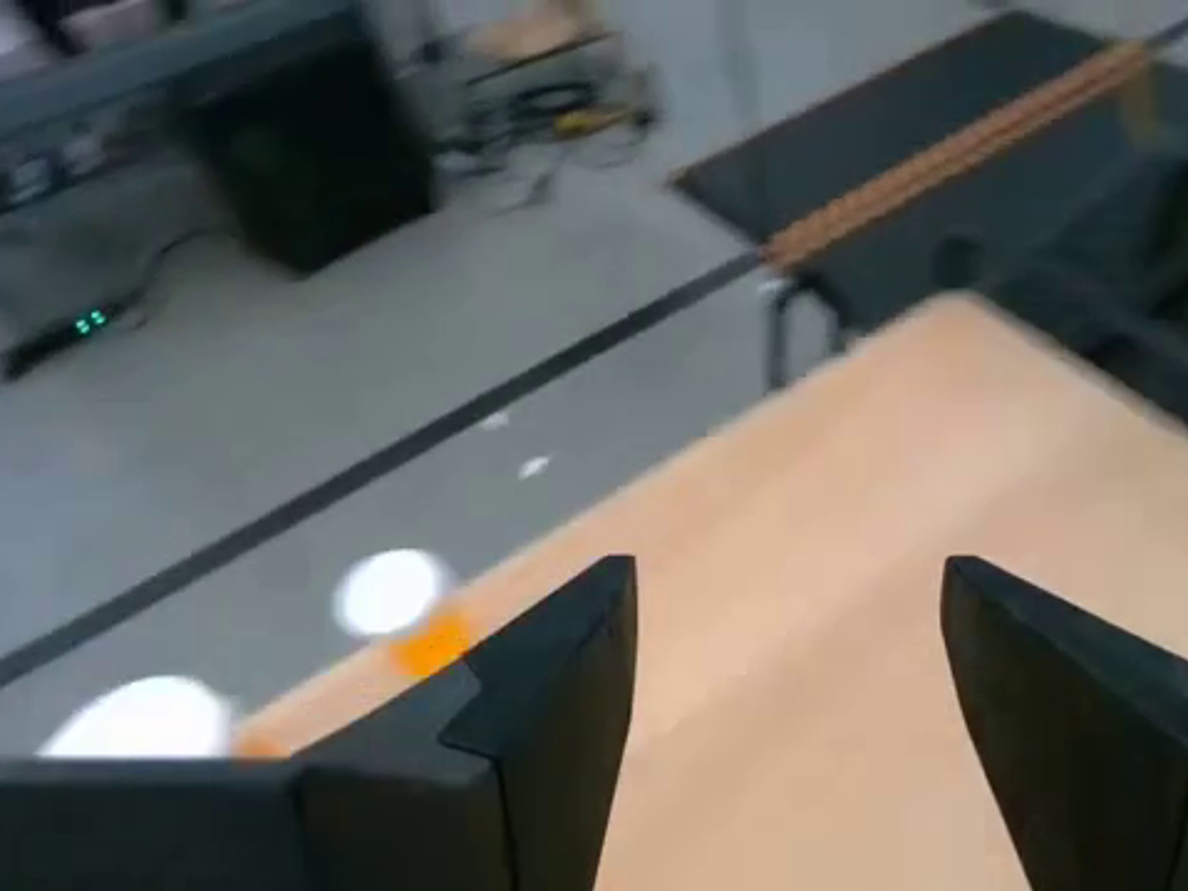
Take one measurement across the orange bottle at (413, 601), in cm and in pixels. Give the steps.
Real size ~ 2.7 cm
Opposite edges: (381, 646), (443, 562)
Size in pixels = sqrt((443 - 381)**2 + (646 - 562)**2) = 104 px
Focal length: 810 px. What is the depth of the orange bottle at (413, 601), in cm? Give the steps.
Depth = focal length * real size / size in pixels = 810 * 2.7 / 104 = 21.0 cm
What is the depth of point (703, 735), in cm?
24.1
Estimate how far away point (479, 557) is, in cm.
149.4
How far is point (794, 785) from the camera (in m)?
0.23
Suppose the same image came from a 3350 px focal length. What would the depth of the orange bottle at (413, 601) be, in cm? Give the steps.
Depth = focal length * real size / size in pixels = 3350 * 2.7 / 104 = 87.0 cm
